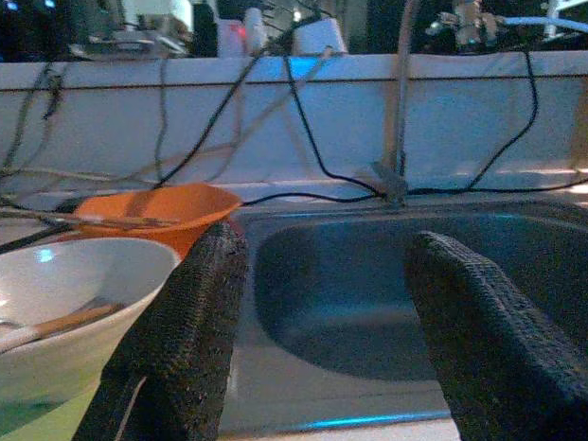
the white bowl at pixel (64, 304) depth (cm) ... 28.5
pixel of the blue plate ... Blue plate not found.
